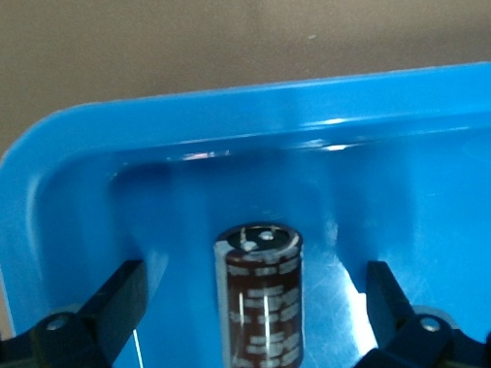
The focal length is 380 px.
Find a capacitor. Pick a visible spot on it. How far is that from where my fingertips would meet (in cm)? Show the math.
Where the fingertips would meet: pixel (256, 282), depth ≈ 16.4 cm
Capacitor: pixel (258, 254), depth ≈ 12.6 cm
Ahead = object depth − fingertip depth = 12.6 − 16.4 = -3.8 cm
Right of the fingertips ≈ 0.3 cm
Down from the fingertips ≈ -2.4 cm
Total distance = √(ahead² + right² + down²) = √((-3.8)² + 0.3² + (-2.4)²) = 4.5 cm
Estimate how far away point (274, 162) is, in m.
0.14
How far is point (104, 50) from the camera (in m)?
0.13
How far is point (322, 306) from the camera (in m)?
0.15
